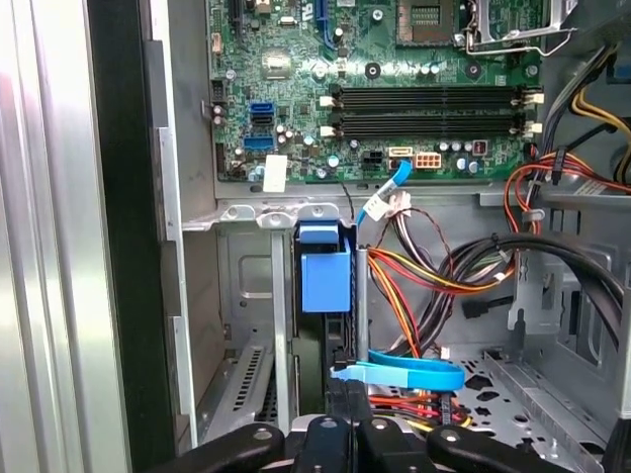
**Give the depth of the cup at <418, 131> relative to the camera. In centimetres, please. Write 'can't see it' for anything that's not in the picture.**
can't see it

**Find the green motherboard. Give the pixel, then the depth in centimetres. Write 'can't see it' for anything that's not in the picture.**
<379, 86>, 30.0 cm

